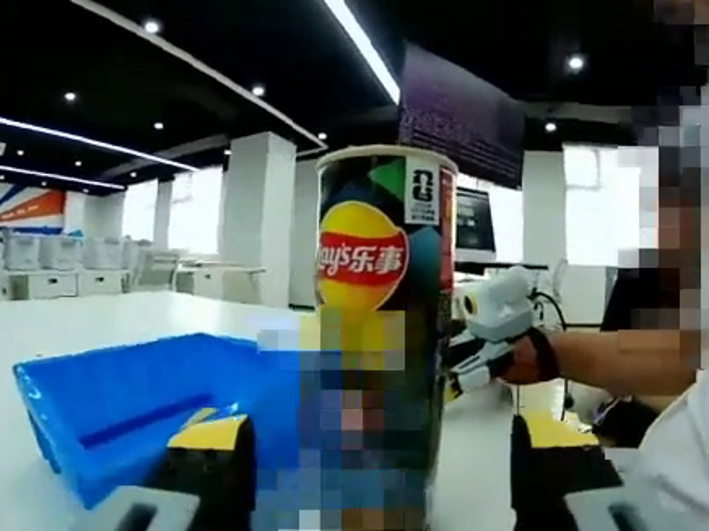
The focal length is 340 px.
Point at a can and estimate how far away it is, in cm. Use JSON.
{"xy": [387, 195], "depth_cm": 13.1}
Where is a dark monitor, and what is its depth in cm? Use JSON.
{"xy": [456, 114], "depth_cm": 99.9}
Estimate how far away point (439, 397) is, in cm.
14.5
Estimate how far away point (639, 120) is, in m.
3.256
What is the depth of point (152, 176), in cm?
531.7
